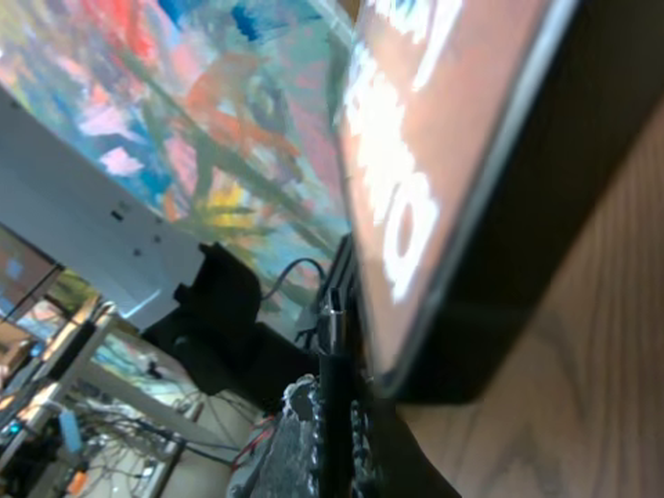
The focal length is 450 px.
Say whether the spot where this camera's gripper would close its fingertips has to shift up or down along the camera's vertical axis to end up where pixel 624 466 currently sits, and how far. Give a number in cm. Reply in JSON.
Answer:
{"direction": "down", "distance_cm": 6.8}

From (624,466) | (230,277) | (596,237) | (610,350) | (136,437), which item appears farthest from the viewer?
(136,437)

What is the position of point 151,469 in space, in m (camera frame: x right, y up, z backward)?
(-0.919, -1.123, -2.259)

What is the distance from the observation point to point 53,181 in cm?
26.7

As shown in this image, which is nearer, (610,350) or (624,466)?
(624,466)

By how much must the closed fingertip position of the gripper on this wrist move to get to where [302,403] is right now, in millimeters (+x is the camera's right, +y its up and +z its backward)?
(-4, 6, 12)

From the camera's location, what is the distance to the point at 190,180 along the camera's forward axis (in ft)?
3.87

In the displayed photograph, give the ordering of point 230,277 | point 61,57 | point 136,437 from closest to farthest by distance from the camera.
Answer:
point 230,277 → point 61,57 → point 136,437

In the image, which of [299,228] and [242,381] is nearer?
[242,381]

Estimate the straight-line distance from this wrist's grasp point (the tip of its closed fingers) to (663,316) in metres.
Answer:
0.23

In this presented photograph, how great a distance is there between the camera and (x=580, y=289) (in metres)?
0.29

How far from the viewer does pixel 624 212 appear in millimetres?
299

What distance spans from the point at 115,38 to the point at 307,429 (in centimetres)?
105.6

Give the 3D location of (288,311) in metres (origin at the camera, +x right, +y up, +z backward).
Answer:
(-0.148, -0.213, -1.520)

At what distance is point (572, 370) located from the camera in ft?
0.85

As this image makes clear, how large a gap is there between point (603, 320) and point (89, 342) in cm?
135.5

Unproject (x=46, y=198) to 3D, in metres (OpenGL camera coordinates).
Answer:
(-0.170, 0.030, -0.262)

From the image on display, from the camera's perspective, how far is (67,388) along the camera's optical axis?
47.73 inches

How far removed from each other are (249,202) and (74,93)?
500 mm

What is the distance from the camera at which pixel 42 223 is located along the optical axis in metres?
0.26

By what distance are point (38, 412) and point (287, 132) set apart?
0.97m

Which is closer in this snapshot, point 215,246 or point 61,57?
point 215,246

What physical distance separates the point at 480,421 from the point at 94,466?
3.31 meters

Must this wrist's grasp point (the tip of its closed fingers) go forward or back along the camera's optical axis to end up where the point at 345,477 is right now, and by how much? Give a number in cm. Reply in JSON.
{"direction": "back", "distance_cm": 3.1}

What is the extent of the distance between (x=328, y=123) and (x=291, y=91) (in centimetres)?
9.4

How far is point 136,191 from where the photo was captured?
4.279 feet

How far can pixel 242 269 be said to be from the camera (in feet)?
1.15
